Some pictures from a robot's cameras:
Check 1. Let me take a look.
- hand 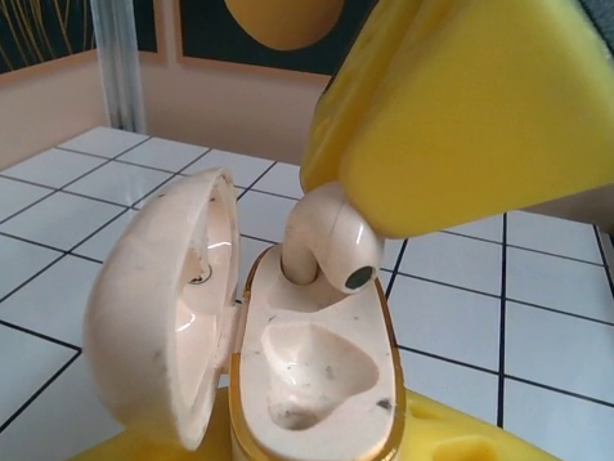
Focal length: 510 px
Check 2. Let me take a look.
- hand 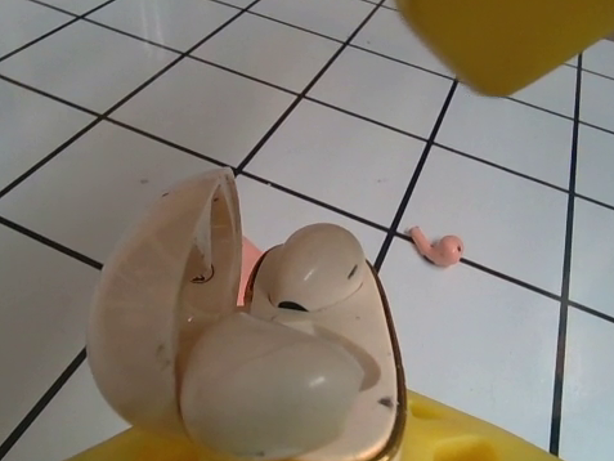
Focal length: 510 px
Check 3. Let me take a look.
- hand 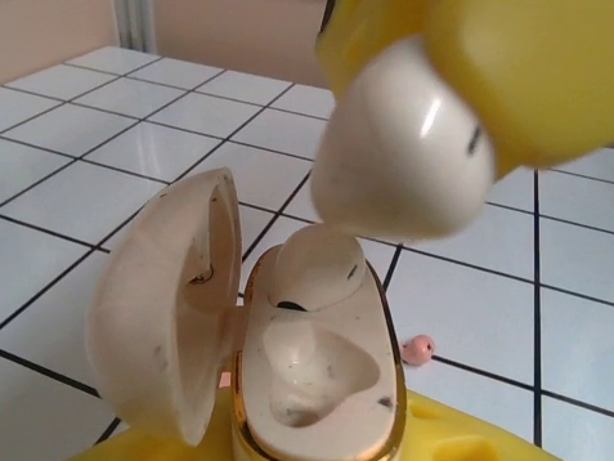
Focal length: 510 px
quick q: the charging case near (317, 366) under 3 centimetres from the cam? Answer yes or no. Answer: no
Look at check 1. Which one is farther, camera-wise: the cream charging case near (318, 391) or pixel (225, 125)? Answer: pixel (225, 125)
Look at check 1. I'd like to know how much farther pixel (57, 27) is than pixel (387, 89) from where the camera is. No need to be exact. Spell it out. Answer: fifty-nine centimetres
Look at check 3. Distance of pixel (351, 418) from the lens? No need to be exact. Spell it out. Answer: six centimetres
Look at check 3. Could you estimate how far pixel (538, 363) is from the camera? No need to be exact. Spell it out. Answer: thirty centimetres
